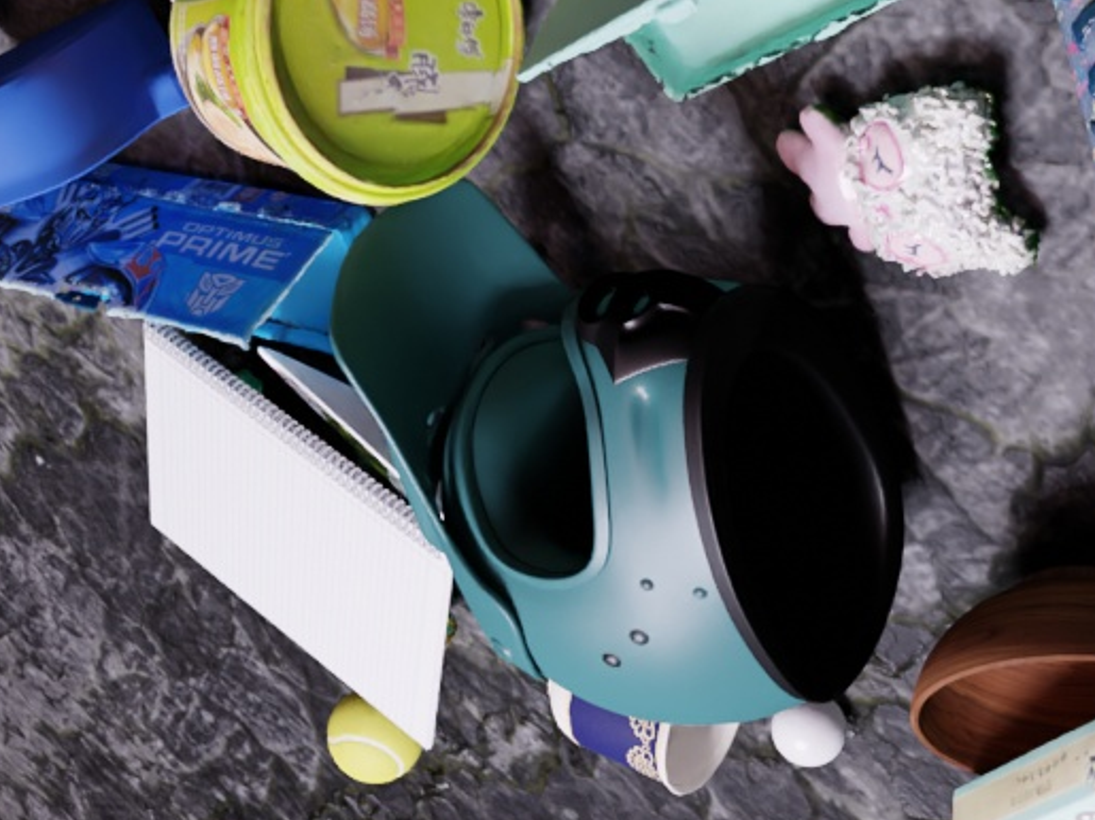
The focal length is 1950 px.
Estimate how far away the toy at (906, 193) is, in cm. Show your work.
Edge pixels: (778, 138), (1035, 257)
True size ≈ 11.5 cm
Size in the image = √((1035 - 778)² + (257 - 138)²) = 283 px
Distance = focal length · true size / size in the image = 1950 · 11.5 / 283 = 79.2 cm
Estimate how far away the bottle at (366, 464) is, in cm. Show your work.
Edge pixels: (254, 346), (449, 626)
True size ≈ 20.8 cm
Size in the image = √((449 - 254)² + (626 - 346)²) = 341 px
Distance = focal length · true size / size in the image = 1950 · 20.8 / 341 = 118.9 cm
